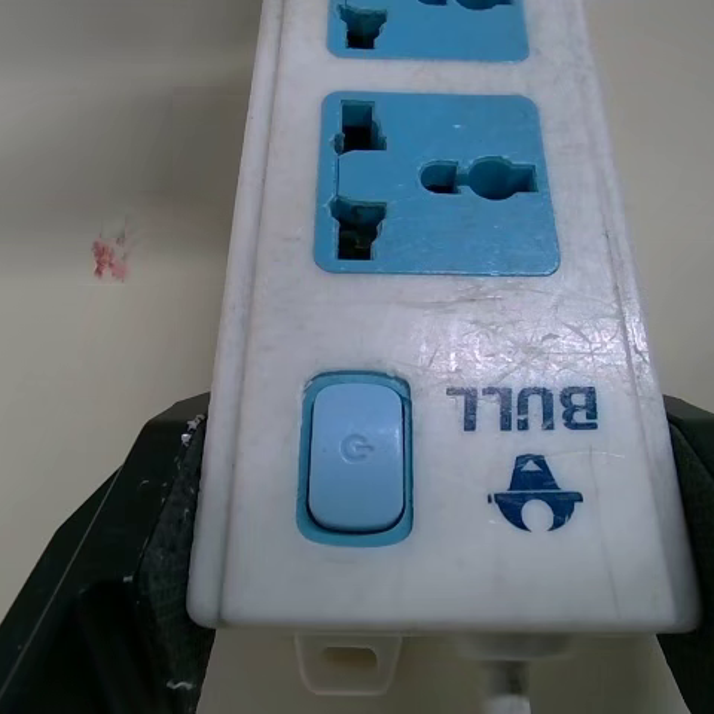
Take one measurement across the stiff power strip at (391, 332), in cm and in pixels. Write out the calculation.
Physical size: about 5.7 cm
Endpoints: (216, 365), (635, 287)
Size in the image = sqrt((635 - 216)^2 + (365 - 287)^2) = 426 px
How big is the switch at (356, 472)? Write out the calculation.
Physical size: about 1.8 cm
Endpoints: (356, 383), (356, 531)
Size in the image = 531 - 383 = 148 px
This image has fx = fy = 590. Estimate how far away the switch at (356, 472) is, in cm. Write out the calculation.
Depth = focal length * physical size / size in the image = 590 * 1.8 / 148 = 7.2 cm
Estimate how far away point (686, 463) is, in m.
0.071
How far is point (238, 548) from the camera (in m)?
0.067
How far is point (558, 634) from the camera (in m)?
0.066
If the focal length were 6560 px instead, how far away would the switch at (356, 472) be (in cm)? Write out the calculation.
Depth = focal length * physical size / size in the image = 6560 * 1.8 / 148 = 79.8 cm
